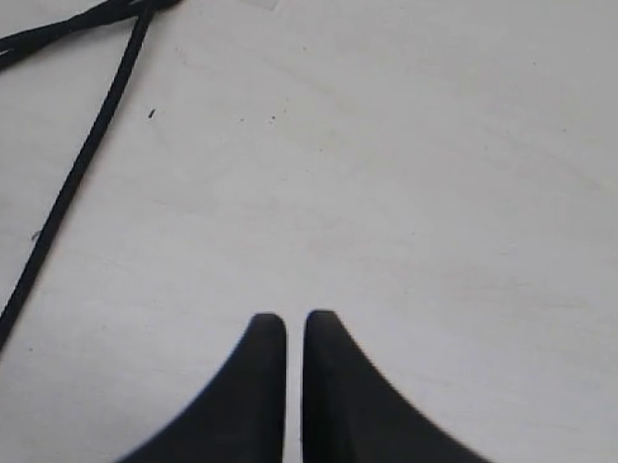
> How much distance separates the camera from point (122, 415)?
The depth at point (122, 415) is 0.267 metres.
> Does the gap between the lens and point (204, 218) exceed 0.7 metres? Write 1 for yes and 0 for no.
0
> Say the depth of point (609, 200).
Measured from the camera, point (609, 200) is 0.318 metres away.
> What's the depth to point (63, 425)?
From the lens, point (63, 425) is about 0.264 metres away.
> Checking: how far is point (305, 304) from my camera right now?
Relative to the camera, point (305, 304) sits at a depth of 0.289 metres.
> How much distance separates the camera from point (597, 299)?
From where the picture was taken, point (597, 299) is about 0.301 metres away.
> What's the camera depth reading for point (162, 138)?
Judging by eye, point (162, 138) is 0.310 metres from the camera.
